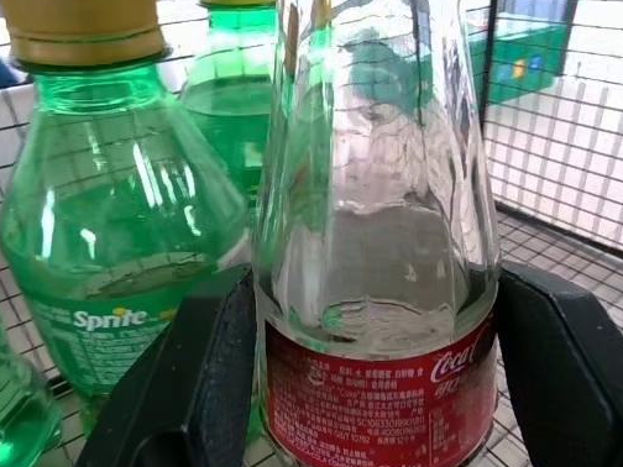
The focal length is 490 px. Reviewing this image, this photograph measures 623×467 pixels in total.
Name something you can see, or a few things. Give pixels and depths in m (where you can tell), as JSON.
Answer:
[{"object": "glass bottle", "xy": [377, 255]}, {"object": "green plastic bottles", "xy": [120, 205], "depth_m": 0.115}]

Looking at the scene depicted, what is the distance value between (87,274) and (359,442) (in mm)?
72

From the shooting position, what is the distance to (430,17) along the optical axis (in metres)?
0.08

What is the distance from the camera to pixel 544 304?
2.96 inches

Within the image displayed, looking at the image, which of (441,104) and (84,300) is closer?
(441,104)

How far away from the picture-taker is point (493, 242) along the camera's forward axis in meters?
0.09

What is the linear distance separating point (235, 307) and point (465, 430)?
4.9 centimetres

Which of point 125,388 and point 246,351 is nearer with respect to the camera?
point 125,388

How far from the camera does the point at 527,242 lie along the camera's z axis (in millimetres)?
323

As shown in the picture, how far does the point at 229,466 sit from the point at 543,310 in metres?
0.06

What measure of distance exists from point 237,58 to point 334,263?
105 mm

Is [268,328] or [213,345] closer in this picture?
[213,345]

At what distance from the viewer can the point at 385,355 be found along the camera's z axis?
8.0 centimetres

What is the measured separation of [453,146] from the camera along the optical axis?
82 mm

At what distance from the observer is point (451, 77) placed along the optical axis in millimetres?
81

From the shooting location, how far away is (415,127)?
0.08m

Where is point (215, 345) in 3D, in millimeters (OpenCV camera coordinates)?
(-14, 16, 72)

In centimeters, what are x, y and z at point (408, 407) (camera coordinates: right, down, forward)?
(1.6, 2.9, 8.2)
